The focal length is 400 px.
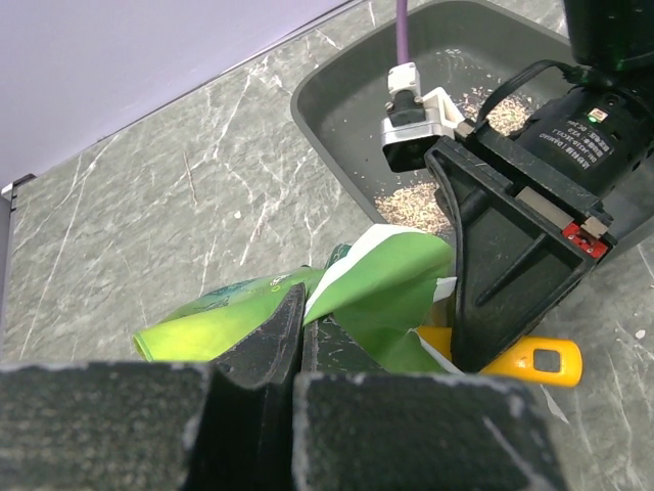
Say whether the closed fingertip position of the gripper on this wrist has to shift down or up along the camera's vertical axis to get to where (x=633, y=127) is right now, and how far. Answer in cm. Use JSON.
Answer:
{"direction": "up", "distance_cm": 7.9}

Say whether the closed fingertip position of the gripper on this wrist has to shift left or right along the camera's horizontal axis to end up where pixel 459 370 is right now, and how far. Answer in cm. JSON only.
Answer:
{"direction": "right", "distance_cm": 7.3}

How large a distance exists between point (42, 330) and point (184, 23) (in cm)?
46.1

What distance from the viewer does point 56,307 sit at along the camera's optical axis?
1.583 feet

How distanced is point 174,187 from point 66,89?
0.246 m

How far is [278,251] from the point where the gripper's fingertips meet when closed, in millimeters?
286

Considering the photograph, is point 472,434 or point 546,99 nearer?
point 472,434

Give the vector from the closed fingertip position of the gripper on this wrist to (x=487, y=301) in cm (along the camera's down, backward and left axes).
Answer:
(0.9, -5.2, -8.8)

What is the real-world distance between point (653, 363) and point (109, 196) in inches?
24.58

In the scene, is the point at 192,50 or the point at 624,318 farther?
the point at 192,50

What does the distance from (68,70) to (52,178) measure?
0.165 metres

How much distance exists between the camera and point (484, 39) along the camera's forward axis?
1.506 feet

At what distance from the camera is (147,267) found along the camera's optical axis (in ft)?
1.549

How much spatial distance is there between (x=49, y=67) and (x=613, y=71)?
662 mm

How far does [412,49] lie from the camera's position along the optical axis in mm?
494

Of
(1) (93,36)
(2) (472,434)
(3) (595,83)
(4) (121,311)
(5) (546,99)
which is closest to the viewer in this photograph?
(2) (472,434)

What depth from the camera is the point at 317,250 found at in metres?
0.419

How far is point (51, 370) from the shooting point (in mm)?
35

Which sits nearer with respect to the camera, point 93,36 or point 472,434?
point 472,434

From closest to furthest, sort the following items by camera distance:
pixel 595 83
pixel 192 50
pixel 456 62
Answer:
pixel 595 83, pixel 456 62, pixel 192 50

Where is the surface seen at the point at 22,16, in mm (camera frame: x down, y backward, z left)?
(-293, -503, 384)

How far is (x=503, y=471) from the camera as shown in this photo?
0.097 ft

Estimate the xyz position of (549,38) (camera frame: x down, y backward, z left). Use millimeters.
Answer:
(-206, -389, -220)

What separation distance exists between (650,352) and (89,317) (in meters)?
0.542

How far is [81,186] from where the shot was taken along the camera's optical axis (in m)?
0.587

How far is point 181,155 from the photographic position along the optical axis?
55.5 cm

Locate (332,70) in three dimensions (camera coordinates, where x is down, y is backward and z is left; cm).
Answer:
(-21.0, -46.9, -0.8)
